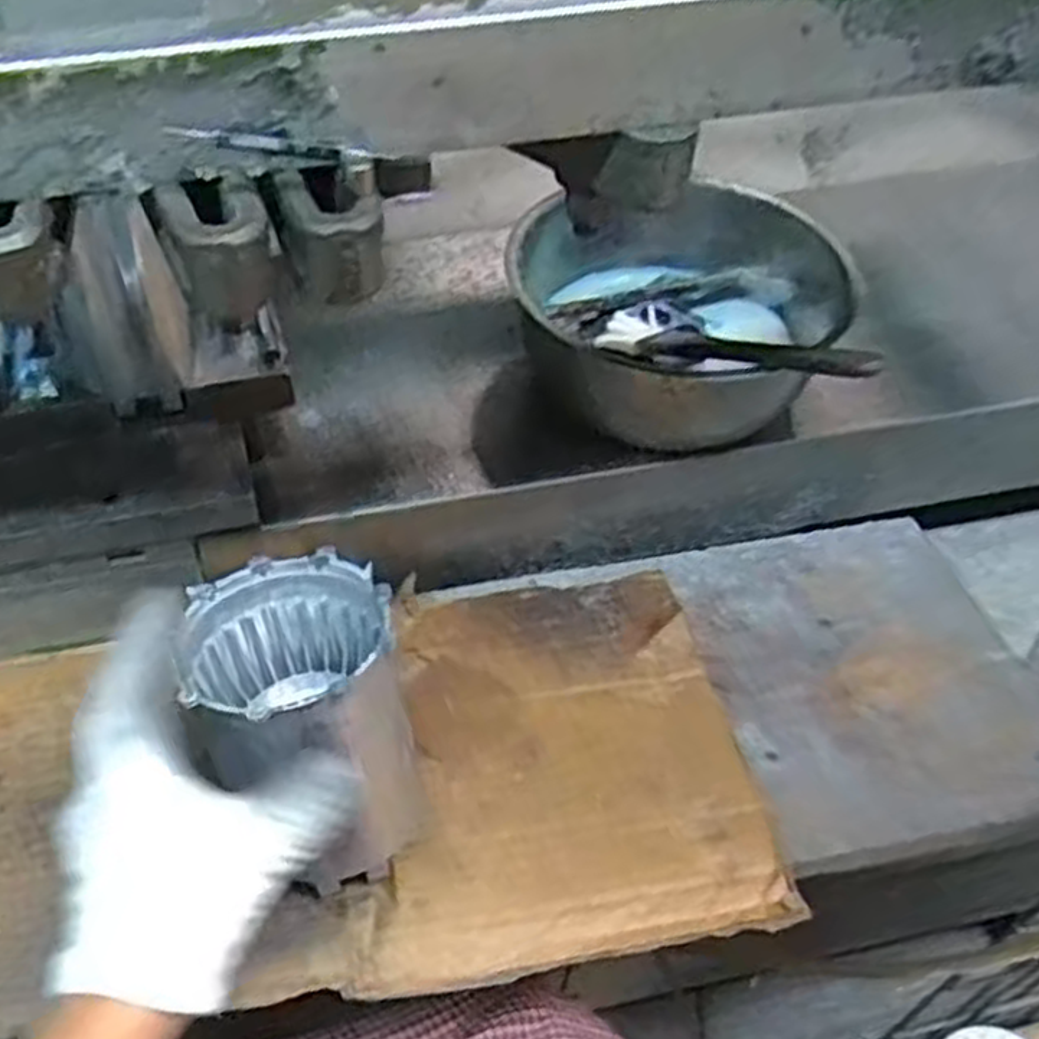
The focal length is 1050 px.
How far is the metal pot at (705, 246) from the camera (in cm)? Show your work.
Opposite edges: (510, 288), (863, 288)
True span ≈ 20.7 cm
Span in pixels = 863 − 510 = 353 px
Distance = focal length × true span / span in pixels = 1050 × 20.7 / 353 = 61.6 cm
